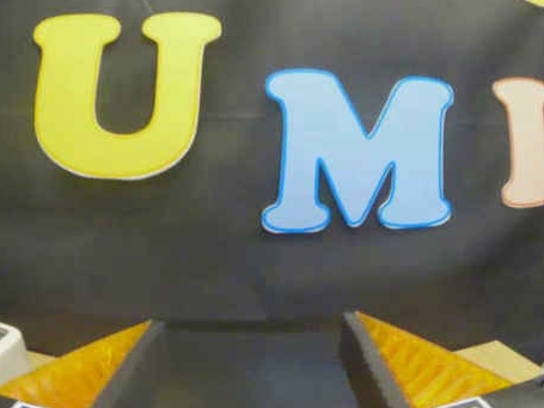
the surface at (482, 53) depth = 659 millimeters
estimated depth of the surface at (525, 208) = 705 millimeters
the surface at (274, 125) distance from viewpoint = 625 millimeters
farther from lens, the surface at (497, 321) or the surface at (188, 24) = The surface at (497, 321)
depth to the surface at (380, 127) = 641 millimeters
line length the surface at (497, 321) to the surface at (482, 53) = 675 millimeters
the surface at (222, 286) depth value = 650 millimeters
